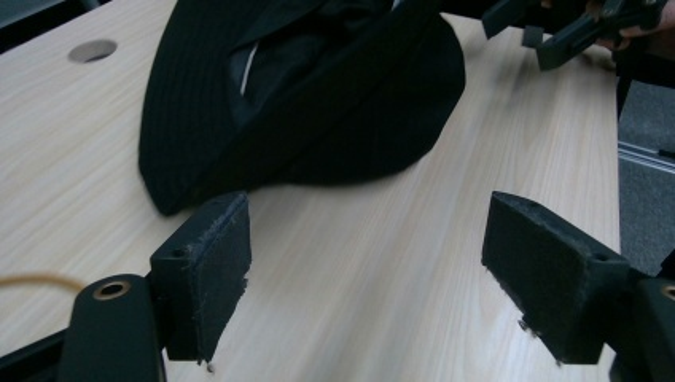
The surface at (179, 61) and the surface at (128, 258) are 0.205m apart.
The image puts the surface at (573, 101) at a depth of 0.316m.
The surface at (577, 331) is at a depth of 0.069m.
The distance between the camera and the surface at (128, 258) comes out to 0.218m.
Straight-line distance, the surface at (309, 215) to the surface at (577, 331): 0.182m.
